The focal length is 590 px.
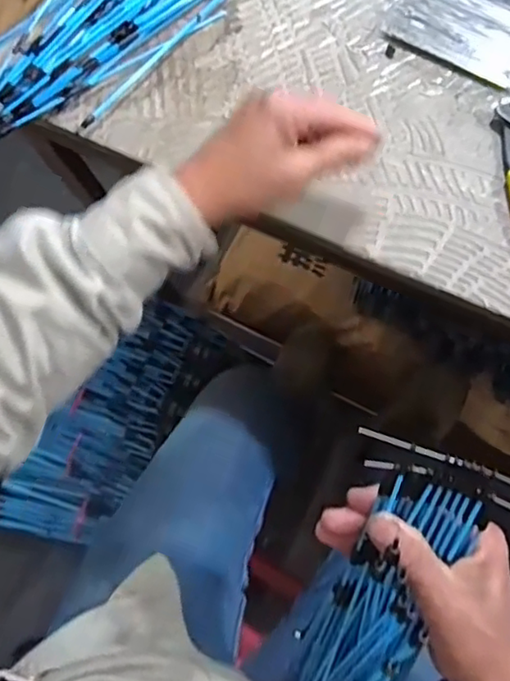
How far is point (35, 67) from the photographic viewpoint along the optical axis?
0.428 metres

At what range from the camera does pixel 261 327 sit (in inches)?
39.79

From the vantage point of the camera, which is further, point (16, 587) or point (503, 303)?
point (16, 587)

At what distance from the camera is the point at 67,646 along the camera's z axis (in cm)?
48.9

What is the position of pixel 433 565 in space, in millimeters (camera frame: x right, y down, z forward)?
(95, 113, 332)

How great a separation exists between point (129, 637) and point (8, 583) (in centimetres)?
64.2

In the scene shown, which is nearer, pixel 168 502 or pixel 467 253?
pixel 467 253

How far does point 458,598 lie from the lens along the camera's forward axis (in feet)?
1.079

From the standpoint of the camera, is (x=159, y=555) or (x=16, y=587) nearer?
(x=159, y=555)

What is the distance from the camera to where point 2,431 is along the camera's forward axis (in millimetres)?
330

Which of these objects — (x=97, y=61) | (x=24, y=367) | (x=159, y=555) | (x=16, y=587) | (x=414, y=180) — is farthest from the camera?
(x=16, y=587)

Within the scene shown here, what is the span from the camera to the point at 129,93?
0.457m

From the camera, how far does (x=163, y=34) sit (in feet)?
1.551

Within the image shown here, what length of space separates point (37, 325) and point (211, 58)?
27.8cm

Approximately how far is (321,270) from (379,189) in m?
0.571

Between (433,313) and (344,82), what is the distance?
418 mm

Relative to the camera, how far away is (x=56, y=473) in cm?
101.5

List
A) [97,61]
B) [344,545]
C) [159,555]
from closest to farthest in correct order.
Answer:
[344,545] < [97,61] < [159,555]

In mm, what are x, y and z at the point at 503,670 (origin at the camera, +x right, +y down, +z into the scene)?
(126, 160, 326)

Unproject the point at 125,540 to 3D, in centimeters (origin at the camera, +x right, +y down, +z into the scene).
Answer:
(-11.1, 16.6, 57.7)

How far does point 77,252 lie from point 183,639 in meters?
0.338

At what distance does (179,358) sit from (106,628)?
0.384 metres

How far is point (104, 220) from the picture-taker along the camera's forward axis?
327mm
